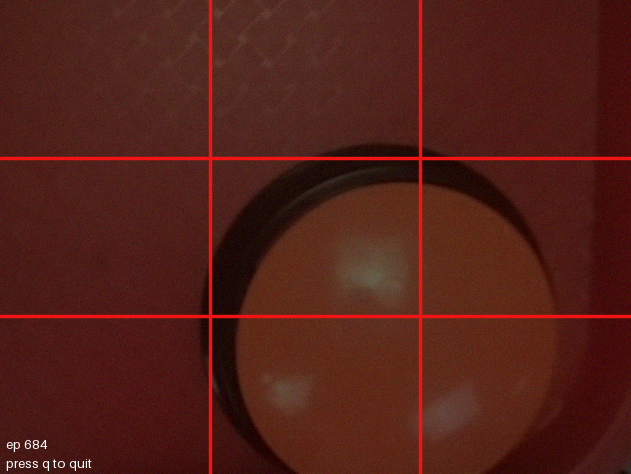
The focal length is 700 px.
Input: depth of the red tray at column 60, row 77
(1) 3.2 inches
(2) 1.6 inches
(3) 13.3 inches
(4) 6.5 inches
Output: (4) 6.5 inches
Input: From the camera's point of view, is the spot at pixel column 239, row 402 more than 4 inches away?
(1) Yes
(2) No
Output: (1) Yes
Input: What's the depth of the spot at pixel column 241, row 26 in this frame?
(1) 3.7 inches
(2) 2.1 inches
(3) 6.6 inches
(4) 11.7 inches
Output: (3) 6.6 inches
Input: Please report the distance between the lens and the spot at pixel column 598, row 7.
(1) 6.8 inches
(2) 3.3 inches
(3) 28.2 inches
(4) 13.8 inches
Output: (1) 6.8 inches
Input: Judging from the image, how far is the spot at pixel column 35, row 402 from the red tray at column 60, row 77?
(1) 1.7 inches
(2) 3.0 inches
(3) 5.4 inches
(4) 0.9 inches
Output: (2) 3.0 inches
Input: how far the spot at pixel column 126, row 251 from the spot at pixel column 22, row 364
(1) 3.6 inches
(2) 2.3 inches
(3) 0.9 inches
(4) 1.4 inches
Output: (4) 1.4 inches
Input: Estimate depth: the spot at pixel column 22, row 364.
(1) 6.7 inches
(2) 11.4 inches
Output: (1) 6.7 inches
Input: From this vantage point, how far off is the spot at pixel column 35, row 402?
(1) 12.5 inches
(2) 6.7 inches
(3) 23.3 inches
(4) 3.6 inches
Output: (2) 6.7 inches
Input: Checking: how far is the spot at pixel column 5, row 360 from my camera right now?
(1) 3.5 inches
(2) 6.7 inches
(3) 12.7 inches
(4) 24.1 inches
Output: (2) 6.7 inches
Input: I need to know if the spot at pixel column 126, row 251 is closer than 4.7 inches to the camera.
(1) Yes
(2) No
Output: (2) No
